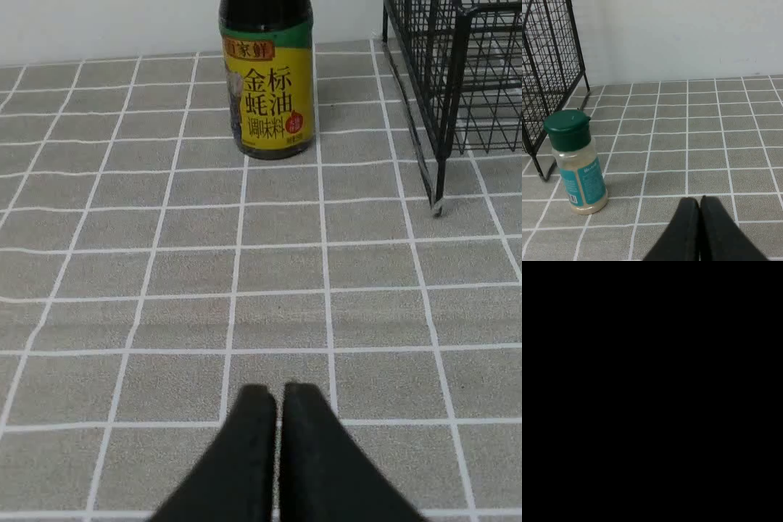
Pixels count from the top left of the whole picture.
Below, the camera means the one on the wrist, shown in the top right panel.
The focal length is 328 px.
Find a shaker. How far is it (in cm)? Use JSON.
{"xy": [577, 163], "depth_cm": 29.9}
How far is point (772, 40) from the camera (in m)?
0.558
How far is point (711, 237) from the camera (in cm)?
8.5
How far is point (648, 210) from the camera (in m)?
0.335
